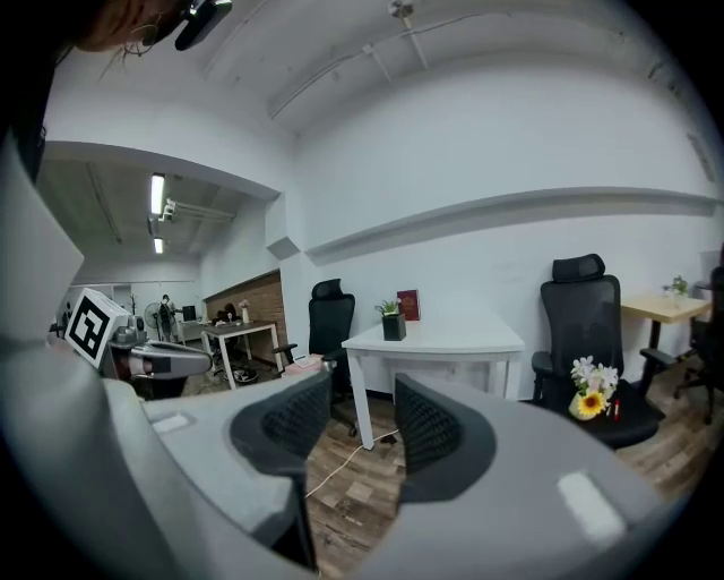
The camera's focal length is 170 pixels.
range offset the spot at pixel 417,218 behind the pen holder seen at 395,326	37 cm
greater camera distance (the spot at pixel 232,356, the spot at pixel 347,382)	The spot at pixel 232,356
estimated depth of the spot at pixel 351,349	85 cm
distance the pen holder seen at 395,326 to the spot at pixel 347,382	64 cm
